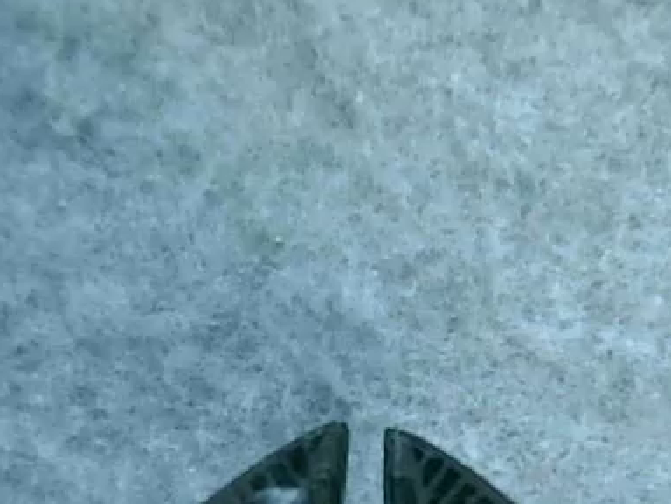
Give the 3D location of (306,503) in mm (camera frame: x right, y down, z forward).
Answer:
(-4, 33, 104)

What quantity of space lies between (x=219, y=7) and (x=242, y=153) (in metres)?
0.027

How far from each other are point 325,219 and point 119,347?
0.132ft

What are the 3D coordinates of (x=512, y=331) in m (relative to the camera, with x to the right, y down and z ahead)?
(0.031, 0.014, 0.135)

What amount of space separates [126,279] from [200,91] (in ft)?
0.114

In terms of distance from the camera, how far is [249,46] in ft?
0.474

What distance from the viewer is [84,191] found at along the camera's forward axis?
14.0 cm

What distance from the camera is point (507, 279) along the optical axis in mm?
136

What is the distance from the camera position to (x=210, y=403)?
0.133 metres

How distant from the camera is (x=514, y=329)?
5.31 inches

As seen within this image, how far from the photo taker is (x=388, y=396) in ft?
0.437

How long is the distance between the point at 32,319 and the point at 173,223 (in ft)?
0.091

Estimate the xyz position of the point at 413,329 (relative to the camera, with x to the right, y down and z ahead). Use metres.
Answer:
(0.013, 0.013, 0.135)

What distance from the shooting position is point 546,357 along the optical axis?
0.440ft

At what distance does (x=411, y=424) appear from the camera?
0.132 m

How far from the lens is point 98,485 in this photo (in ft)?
0.430

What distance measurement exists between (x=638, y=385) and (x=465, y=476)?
0.044 meters

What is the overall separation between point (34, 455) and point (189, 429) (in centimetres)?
2.5
